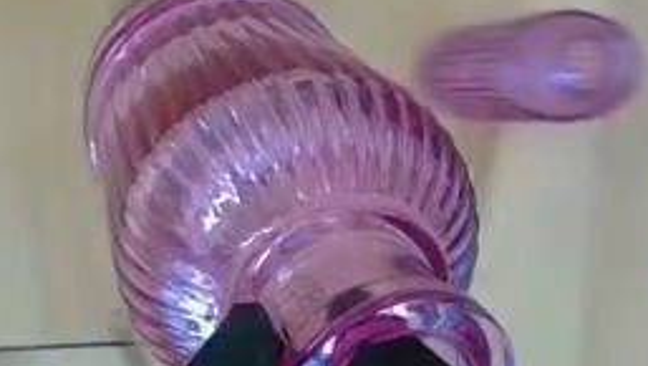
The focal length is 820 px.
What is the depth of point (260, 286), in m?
0.11
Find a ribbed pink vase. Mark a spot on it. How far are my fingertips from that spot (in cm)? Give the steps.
Where the fingertips would meet: at (313, 346), depth: about 11.0 cm
Ribbed pink vase: at (278, 167), depth: about 11.4 cm
Forward = object depth - fingertip depth = 11.4 - 11.0 = 0.4 cm
Right of the fingertips: about -0.4 cm
Down from the fingertips: about -2.4 cm
Straight-line distance = sqrt(forward^2 + right^2 + down^2) = sqrt(0.4^2 + (-0.4)^2 + (-2.4)^2) = 2.5 cm
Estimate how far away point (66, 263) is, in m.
0.31
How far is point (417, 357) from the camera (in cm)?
8.8
